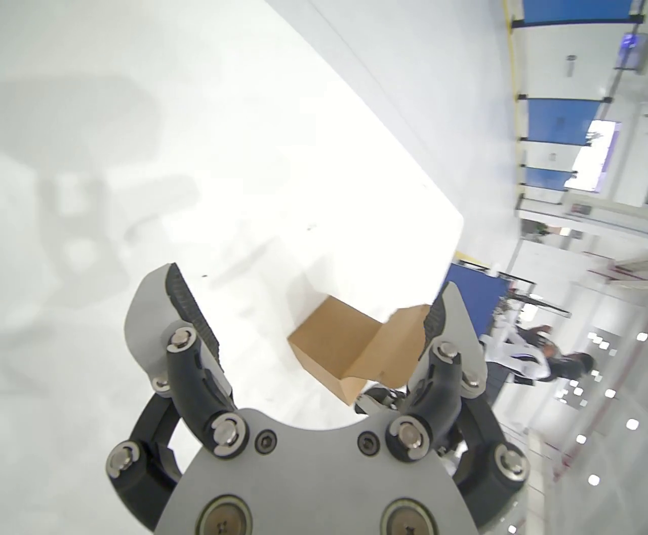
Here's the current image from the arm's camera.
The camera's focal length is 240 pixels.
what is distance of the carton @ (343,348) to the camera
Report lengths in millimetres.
~261mm.

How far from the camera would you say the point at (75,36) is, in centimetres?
~8.9cm.

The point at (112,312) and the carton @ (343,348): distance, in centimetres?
~20.3cm.

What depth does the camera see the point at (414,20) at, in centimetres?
~124.5cm.

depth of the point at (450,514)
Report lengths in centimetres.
~4.8cm.

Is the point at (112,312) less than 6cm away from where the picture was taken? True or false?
False.

